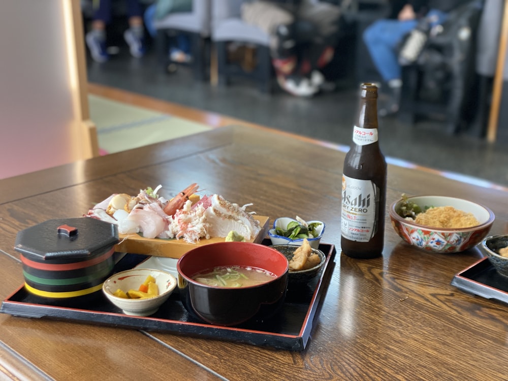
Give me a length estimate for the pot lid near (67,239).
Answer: about 11.5 cm
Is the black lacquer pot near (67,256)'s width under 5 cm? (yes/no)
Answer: no
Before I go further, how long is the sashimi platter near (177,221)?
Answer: about 22.1 cm
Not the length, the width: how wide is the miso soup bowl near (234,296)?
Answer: about 11.7 cm
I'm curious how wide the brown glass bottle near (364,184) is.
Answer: about 5.0 cm
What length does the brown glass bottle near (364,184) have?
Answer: about 21.2 cm
